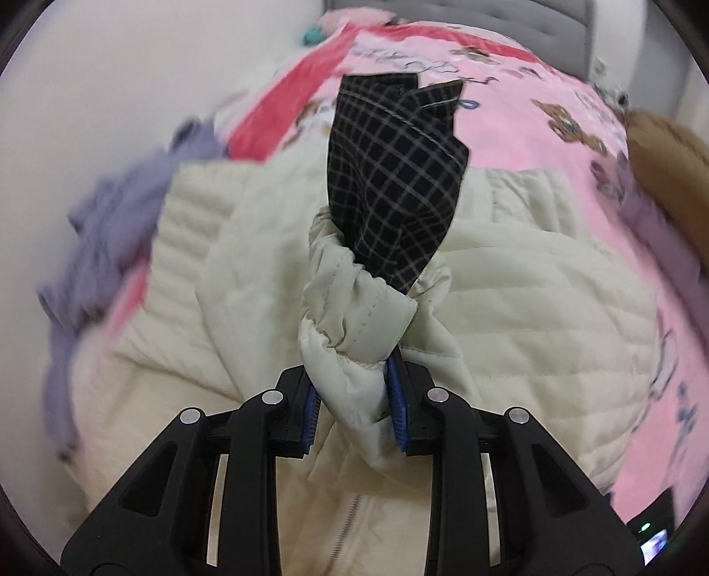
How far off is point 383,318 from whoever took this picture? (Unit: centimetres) 9.2
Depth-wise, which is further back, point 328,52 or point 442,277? point 328,52
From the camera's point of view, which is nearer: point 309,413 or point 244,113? point 309,413
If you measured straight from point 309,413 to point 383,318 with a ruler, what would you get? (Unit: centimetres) 4.0
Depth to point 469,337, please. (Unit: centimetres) 13.2
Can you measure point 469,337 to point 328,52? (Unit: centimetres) 94.6
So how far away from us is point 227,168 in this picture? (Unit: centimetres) 25.8
